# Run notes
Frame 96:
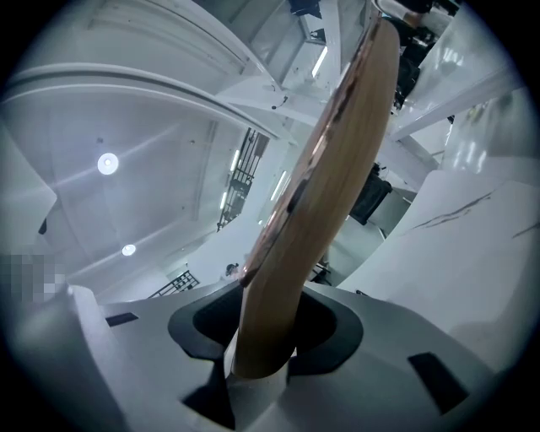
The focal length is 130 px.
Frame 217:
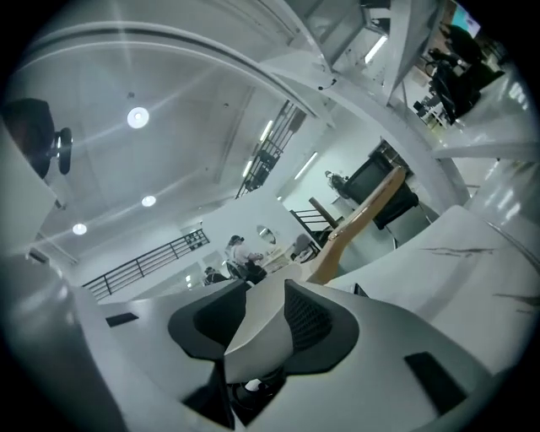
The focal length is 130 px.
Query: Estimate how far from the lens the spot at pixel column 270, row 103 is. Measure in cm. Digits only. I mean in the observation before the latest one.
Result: 87
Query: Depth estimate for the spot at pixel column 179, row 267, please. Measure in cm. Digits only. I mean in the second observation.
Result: 378
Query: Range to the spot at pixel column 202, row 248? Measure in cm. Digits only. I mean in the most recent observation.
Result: 466
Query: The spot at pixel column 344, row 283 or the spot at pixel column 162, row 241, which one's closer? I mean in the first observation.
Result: spot at pixel column 344, row 283
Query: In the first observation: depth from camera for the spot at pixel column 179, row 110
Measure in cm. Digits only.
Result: 295
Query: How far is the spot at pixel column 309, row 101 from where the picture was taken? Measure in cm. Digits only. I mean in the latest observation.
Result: 182
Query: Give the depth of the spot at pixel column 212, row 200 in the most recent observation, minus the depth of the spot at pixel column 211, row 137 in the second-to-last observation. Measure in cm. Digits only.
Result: 227
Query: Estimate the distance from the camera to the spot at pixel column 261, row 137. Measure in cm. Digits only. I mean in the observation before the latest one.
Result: 360
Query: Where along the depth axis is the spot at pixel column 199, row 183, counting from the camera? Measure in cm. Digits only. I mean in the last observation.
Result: 559
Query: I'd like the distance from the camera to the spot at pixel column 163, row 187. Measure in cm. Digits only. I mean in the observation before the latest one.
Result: 390
